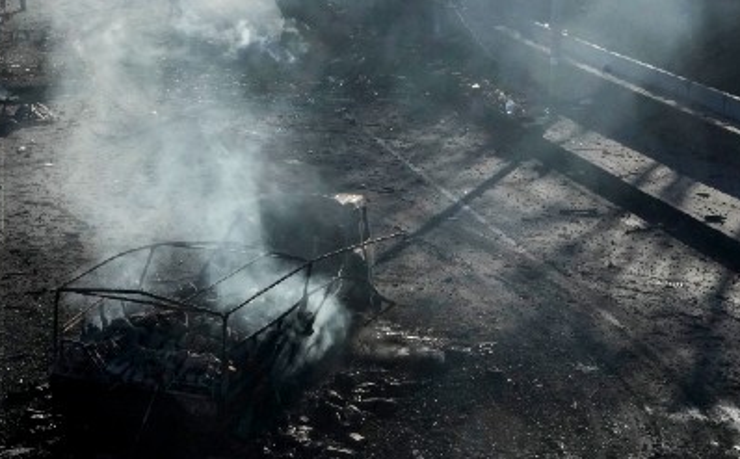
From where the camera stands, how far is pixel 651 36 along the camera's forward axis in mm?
34591

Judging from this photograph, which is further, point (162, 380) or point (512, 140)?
point (512, 140)

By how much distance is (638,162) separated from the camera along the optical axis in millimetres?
23690

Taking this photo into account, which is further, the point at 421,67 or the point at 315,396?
the point at 421,67

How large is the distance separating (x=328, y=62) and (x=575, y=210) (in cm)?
1481

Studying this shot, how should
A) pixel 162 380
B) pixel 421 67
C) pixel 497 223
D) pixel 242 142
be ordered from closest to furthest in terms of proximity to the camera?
pixel 162 380 < pixel 497 223 < pixel 242 142 < pixel 421 67

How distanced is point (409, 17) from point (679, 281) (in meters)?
24.1

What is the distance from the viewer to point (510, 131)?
2662 cm

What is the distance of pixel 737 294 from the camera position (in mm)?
17090

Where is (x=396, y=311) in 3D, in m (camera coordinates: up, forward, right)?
(-0.82, 15.67, 0.26)

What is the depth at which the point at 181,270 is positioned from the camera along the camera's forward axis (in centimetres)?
1599

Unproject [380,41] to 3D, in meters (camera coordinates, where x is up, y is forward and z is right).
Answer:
(4.71, 38.73, 0.26)

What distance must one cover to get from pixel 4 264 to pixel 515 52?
57.2 ft

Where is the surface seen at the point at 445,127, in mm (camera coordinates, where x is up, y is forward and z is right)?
(1809, 27418, 1322)

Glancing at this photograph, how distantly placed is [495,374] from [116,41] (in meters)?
26.9

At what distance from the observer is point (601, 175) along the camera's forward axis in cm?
2271

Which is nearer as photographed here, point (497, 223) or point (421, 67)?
point (497, 223)

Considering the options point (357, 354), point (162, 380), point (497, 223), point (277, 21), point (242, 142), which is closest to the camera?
point (162, 380)

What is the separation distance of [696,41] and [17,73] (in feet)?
47.2

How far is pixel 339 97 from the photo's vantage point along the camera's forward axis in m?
30.5

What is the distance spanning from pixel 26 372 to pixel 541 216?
9193 millimetres

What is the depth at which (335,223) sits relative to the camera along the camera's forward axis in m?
16.0

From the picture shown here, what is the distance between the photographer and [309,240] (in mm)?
15869
